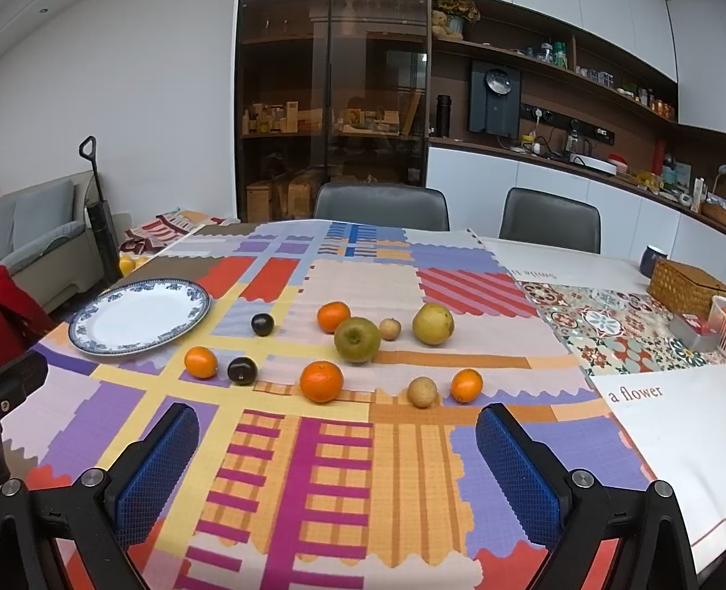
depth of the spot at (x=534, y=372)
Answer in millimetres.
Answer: 358
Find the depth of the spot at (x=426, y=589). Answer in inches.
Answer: 5.9
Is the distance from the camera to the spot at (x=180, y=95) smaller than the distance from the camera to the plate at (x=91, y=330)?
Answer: no
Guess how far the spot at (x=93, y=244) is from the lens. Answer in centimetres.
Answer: 170.9
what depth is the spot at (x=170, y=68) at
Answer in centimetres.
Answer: 138.5
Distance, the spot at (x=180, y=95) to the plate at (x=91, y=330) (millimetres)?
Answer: 1742
